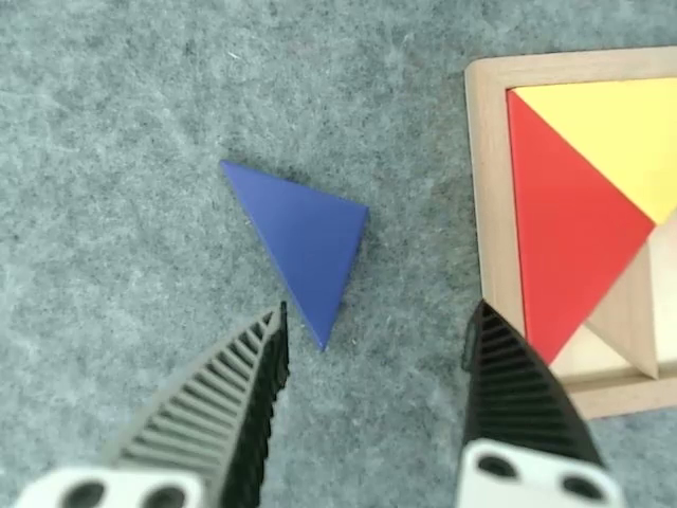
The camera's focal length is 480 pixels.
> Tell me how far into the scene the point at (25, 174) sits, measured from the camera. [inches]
Approximately 5.8 inches
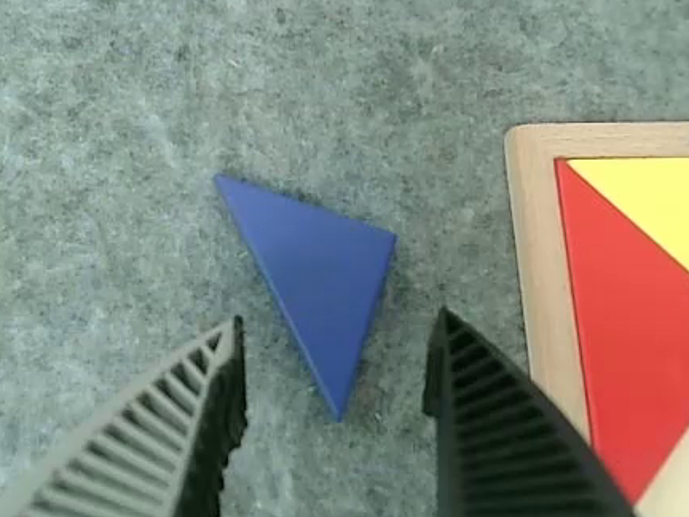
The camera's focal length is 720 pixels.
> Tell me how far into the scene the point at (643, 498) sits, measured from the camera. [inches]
Approximately 7.3 inches
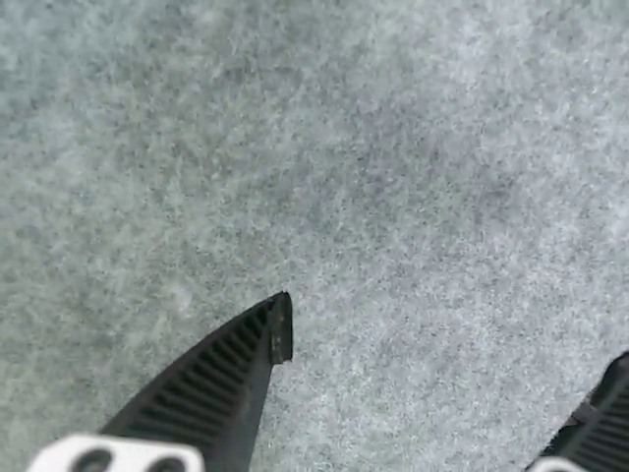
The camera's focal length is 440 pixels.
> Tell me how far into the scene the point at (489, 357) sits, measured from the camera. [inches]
Approximately 6.3 inches
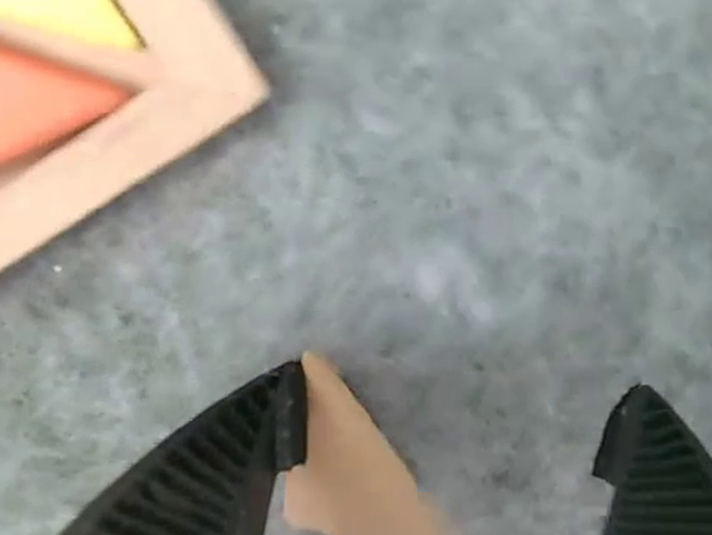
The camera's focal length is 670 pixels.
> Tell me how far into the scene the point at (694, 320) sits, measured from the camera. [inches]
Approximately 5.0 inches
